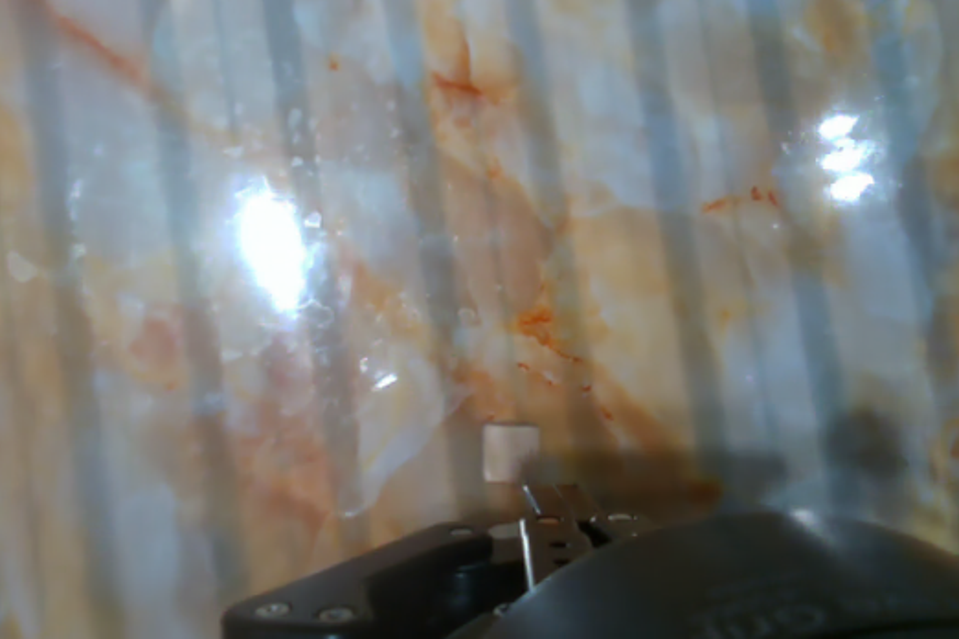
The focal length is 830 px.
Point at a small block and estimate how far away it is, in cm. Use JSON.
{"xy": [507, 437], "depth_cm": 28.7}
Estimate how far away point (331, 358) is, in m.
0.31
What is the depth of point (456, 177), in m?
0.31
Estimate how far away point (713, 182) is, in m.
0.31
